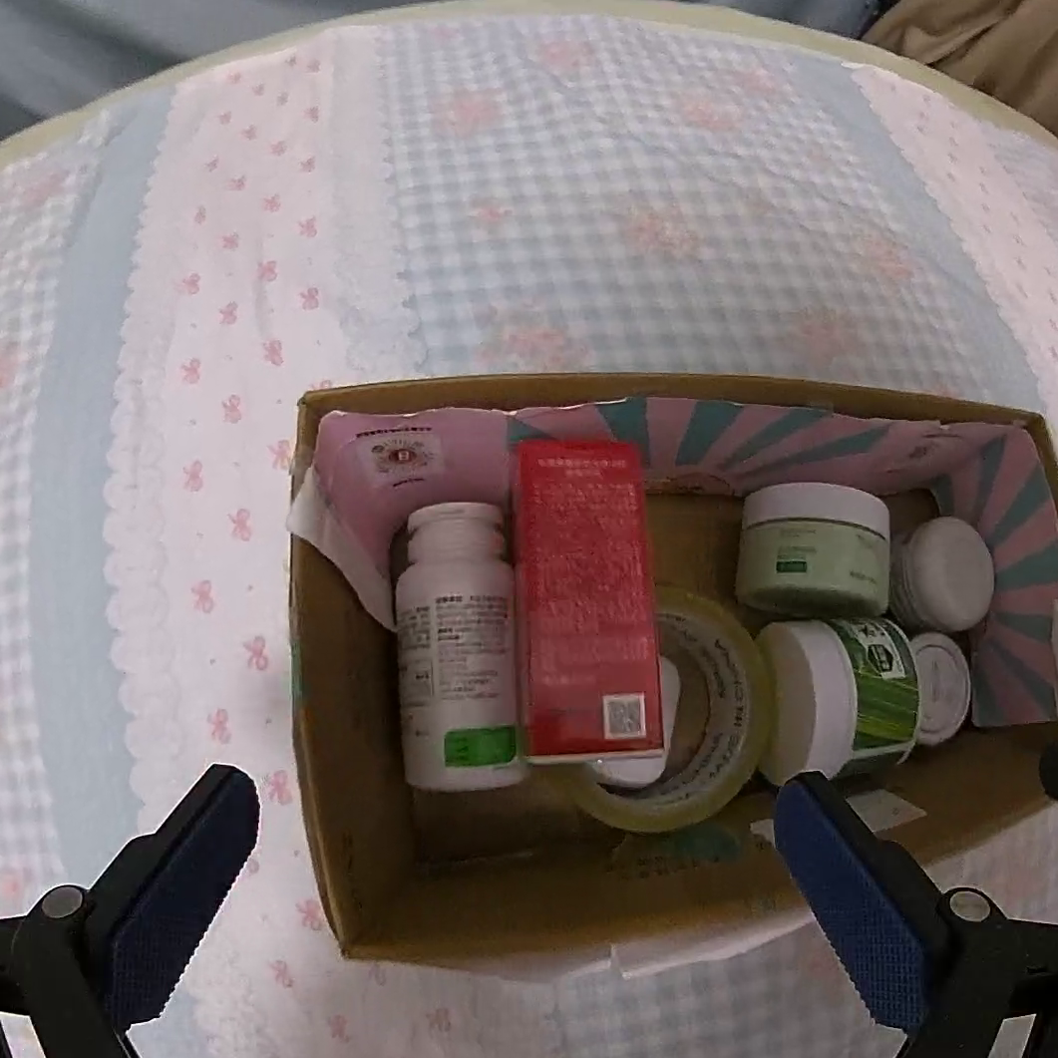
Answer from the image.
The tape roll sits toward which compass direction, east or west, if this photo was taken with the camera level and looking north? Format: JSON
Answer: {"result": "east"}
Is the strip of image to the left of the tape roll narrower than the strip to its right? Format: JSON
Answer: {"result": "no"}
